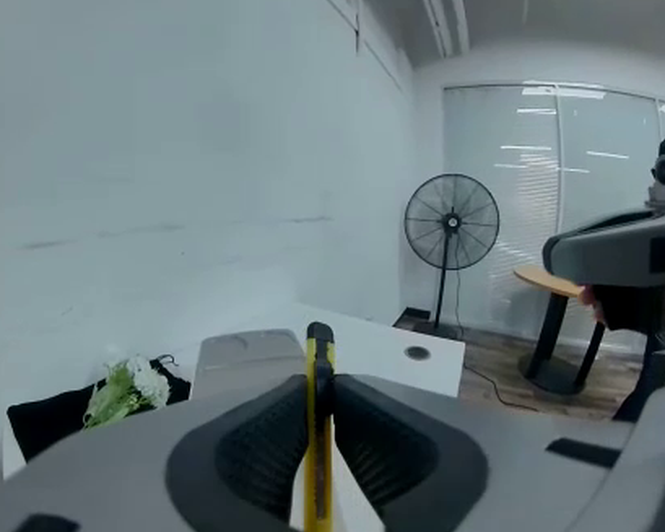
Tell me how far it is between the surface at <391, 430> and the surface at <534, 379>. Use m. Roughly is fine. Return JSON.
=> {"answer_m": 2.5}
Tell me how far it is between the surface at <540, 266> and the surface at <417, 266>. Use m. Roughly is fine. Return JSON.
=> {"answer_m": 1.3}
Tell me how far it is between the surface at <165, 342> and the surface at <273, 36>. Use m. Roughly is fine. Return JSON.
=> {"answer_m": 1.1}
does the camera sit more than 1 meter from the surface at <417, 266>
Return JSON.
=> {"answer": true}
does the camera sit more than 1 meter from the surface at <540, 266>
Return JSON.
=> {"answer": true}
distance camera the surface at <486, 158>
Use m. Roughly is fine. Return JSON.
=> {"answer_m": 2.1}
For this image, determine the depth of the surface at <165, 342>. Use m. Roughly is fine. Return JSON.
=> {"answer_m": 0.5}
